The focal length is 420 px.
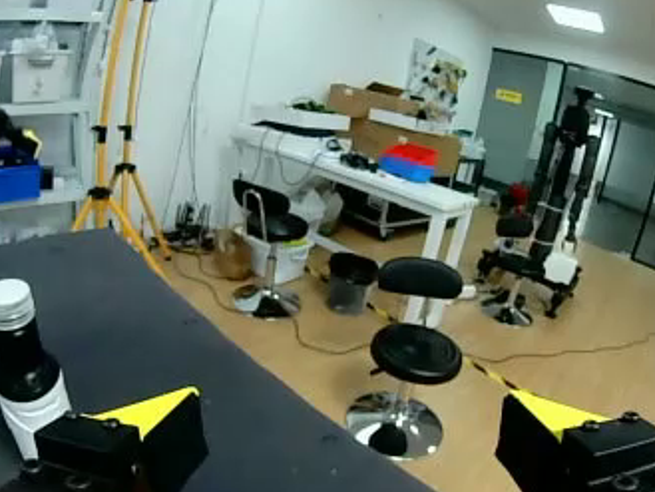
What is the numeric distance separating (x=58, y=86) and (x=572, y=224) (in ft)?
10.41

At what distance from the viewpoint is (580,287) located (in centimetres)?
305.9

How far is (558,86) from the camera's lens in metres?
4.50

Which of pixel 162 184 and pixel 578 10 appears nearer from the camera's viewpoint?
pixel 162 184

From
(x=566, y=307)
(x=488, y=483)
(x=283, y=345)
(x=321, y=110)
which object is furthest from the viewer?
(x=566, y=307)

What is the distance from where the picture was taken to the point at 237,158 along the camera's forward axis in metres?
2.89

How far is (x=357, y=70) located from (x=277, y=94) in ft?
2.86

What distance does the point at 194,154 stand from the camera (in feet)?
8.62

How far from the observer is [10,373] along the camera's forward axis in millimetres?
242

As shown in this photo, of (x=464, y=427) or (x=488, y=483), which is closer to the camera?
(x=488, y=483)

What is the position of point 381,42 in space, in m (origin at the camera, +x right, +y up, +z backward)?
(0.461, 1.838, -3.462)

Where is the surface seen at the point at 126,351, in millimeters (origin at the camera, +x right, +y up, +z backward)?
(-267, -137, -497)

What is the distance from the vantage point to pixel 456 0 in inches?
158.45

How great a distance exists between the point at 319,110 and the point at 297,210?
0.76 meters

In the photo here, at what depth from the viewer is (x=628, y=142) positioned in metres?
3.99

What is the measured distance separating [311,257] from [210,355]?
229.8 cm

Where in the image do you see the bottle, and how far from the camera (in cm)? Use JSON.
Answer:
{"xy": [22, 373], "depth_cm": 24.7}

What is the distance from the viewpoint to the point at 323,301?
231.1 cm
